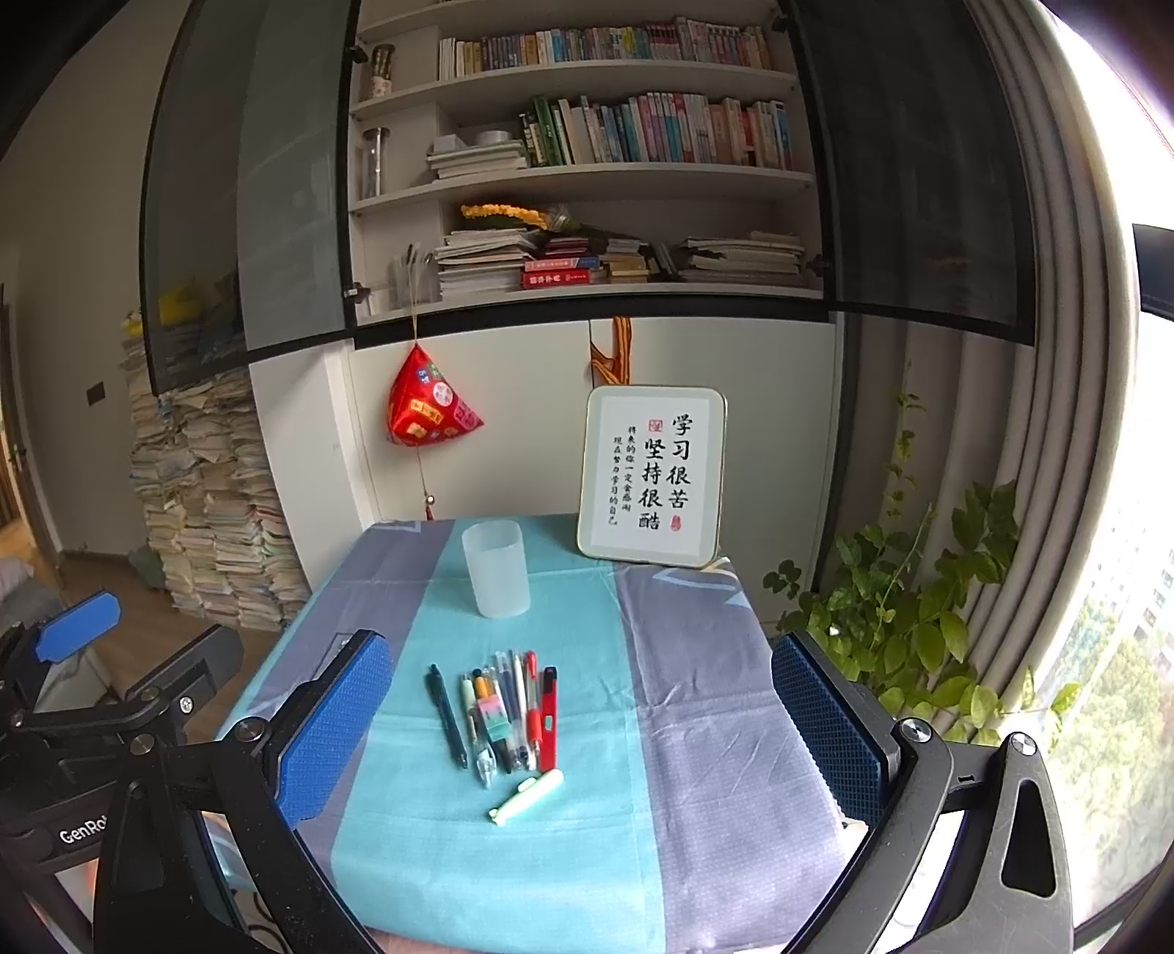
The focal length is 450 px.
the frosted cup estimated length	11.7 centimeters
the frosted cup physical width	6.6 centimeters
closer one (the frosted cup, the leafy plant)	the frosted cup
